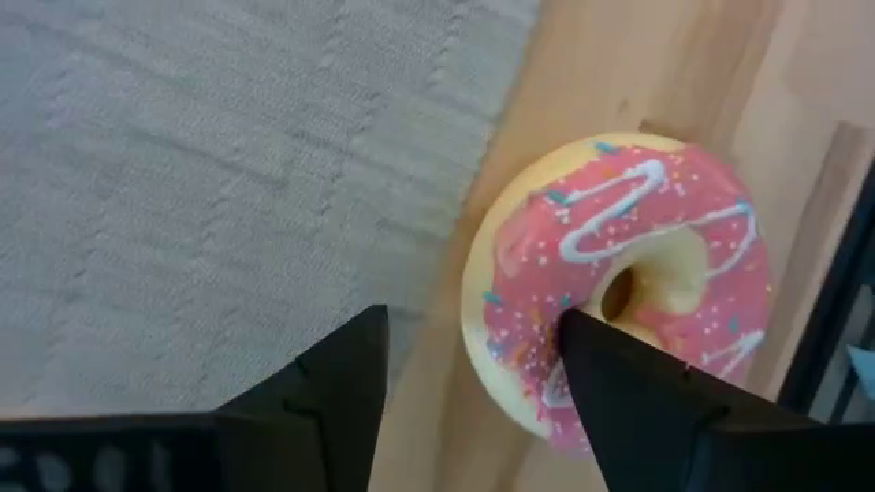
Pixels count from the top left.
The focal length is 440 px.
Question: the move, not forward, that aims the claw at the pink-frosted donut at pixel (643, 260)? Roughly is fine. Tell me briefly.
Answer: 4 cm to the right and 1 cm up, roughly.

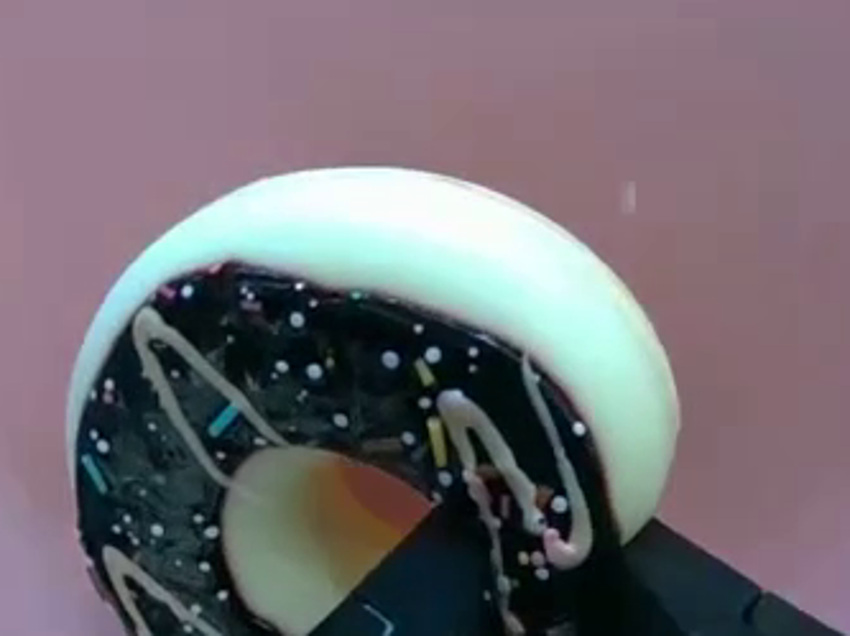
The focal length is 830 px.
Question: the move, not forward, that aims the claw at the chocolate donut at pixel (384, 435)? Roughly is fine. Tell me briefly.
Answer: 2 cm to the left and 2 cm up, roughly.

